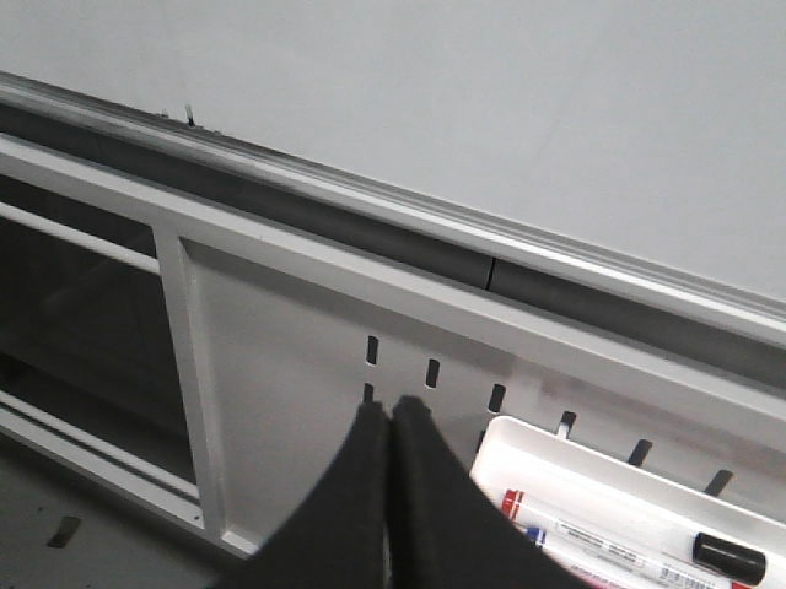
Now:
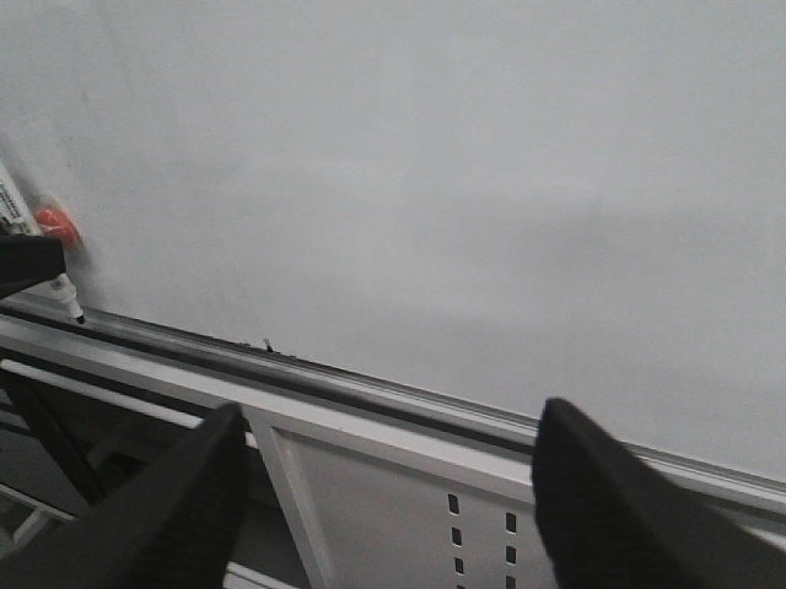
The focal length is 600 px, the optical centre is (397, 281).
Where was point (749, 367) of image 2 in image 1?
[738, 126]
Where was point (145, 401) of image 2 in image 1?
[33, 213]
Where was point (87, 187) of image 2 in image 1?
out of view
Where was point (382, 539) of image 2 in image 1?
[286, 401]
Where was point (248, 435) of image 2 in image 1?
[151, 260]
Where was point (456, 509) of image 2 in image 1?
[374, 357]
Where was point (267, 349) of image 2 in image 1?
[187, 121]
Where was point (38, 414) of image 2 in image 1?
out of view
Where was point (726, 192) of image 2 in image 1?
out of view
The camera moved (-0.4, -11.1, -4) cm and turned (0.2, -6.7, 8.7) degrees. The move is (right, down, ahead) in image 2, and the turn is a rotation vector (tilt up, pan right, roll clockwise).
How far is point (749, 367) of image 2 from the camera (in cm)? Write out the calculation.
Same point in image 1: (738, 126)
Lens distortion: small
With the camera's turn undone = (738, 126) rotated by (-0.2, 6.7, -8.7) degrees = (807, 57)
Shift in y = 57 − 367 = -310 px
Pixels from centre = 57 − 281 = -224 px
Depth = (focal length × move down − pixels from centre × move ahead) / shift = (600 × (-11.1) − (-224) × (-4)) / (-310) = (-6660 − 896) / (-310) = -7556 / (-310) = 24.4 cm
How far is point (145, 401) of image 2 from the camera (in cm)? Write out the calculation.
Same point in image 1: (33, 213)
Lens distortion: small
With the camera's turn undone = (33, 213) rotated by (-0.2, 6.7, -8.7) degrees = (117, 267)
Shift in y = 267 − 401 = -134 px
Pixels from centre = 267 − 281 = -14 px
Depth = (focal length × move down − pixels from centre × move ahead) / shift = (600 × (-11.1) − (-14) × (-4)) / (-134) = (-6660 − 56) / (-134) = -6716 / (-134) = 50.1 cm
